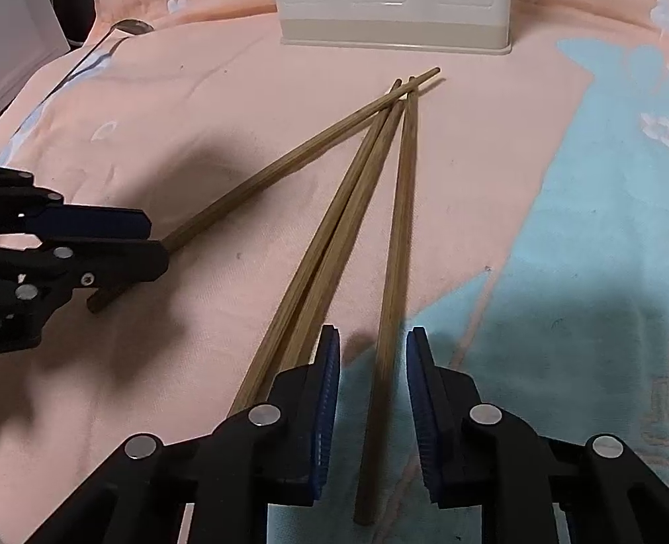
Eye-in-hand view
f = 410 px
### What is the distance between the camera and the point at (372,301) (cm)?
About 15.3 centimeters

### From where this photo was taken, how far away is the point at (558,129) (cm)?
About 19.5 centimeters

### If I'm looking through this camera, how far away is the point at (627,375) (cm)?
About 11.3 centimeters

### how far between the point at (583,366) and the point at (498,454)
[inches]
About 3.2 inches

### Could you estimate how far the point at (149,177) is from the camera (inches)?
About 8.8 inches

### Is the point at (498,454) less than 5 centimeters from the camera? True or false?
False

